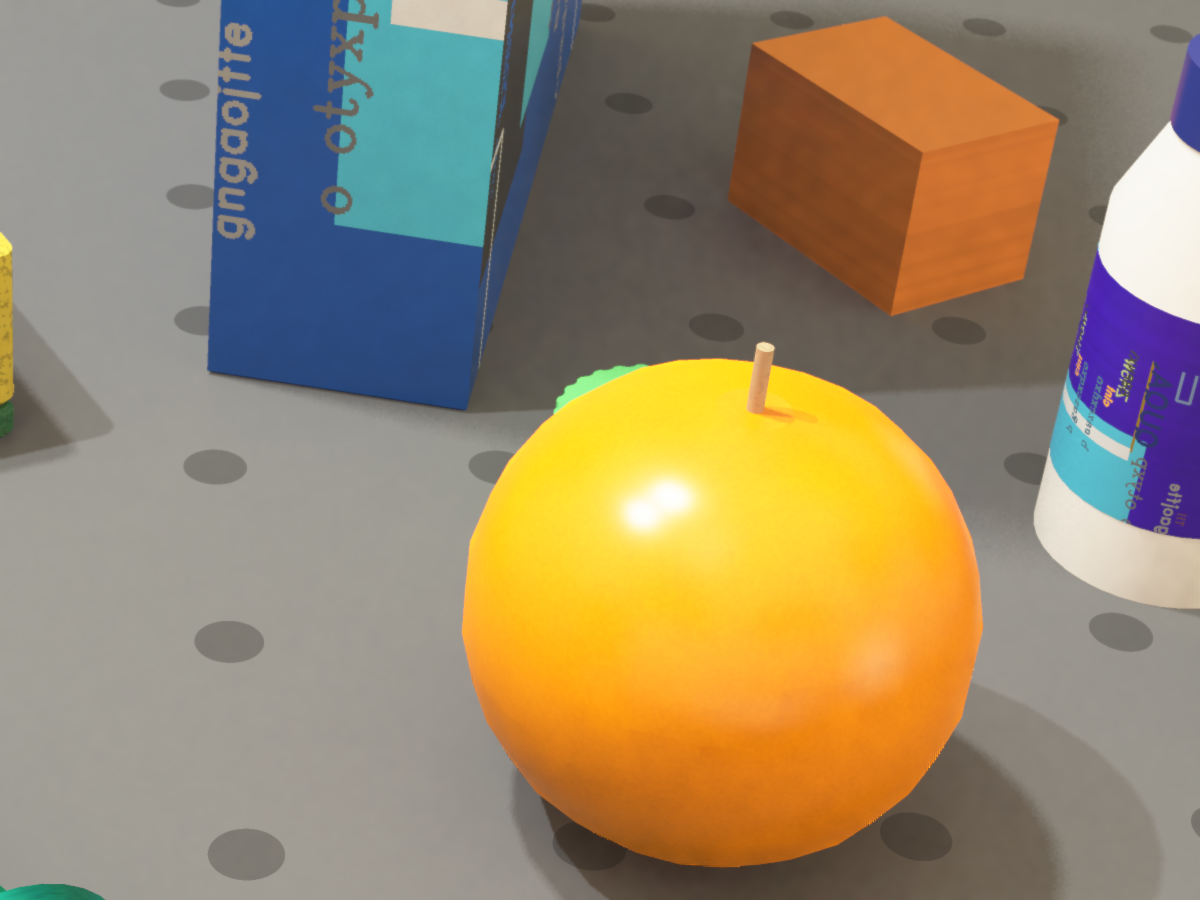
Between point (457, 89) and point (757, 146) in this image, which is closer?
point (457, 89)

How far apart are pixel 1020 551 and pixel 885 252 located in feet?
0.29

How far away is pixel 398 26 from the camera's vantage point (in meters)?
0.46

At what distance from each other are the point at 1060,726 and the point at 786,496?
99 millimetres

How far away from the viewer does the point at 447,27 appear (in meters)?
0.46

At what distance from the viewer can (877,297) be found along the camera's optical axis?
54.9 centimetres

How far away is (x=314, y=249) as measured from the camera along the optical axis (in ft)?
1.58

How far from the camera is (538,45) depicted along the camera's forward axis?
0.54 m

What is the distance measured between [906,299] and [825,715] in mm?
203

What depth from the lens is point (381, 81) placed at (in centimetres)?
46.3

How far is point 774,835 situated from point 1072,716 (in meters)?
0.09

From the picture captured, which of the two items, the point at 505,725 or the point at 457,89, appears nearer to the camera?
the point at 505,725

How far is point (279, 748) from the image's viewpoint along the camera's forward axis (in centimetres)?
40.9

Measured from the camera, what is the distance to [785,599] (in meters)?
0.35

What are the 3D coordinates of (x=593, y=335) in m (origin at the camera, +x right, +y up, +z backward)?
(-0.001, 0.023, -0.527)

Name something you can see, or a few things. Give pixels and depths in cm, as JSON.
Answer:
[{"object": "block", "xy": [890, 162], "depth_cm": 53.5}]

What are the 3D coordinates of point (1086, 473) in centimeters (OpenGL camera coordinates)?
(8.5, -0.4, -46.5)

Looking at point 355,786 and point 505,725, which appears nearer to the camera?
point 505,725
